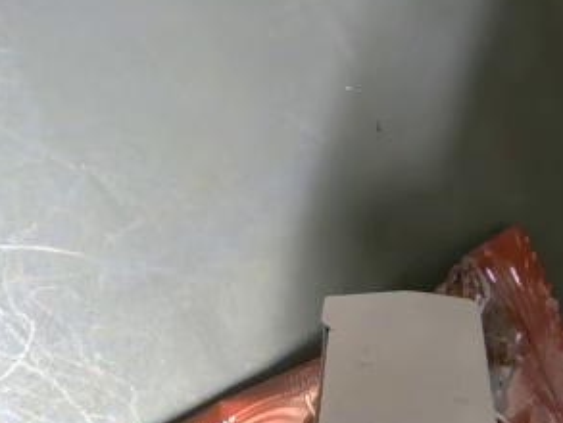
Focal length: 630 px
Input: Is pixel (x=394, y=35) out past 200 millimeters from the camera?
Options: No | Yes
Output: No
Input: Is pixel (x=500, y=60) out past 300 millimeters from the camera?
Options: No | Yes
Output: No
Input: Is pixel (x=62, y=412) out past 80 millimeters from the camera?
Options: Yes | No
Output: Yes
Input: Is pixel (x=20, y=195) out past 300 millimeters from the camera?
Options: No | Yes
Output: No
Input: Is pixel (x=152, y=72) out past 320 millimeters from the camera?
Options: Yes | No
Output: No
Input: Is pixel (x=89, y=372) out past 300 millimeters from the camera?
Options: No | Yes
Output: No
